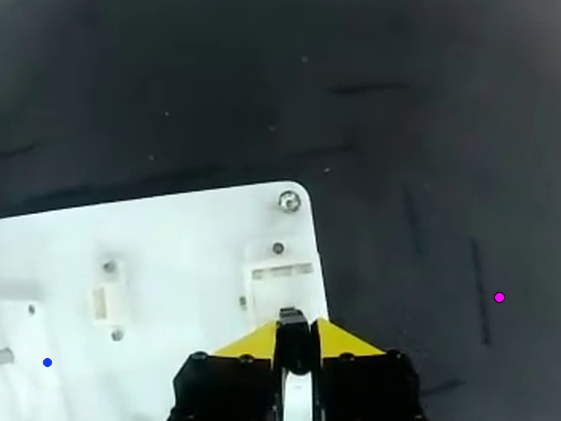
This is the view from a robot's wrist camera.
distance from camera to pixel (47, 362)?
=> 5.1 inches
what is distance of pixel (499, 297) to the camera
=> 5.5 inches
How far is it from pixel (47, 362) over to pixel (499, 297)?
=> 9.2 inches
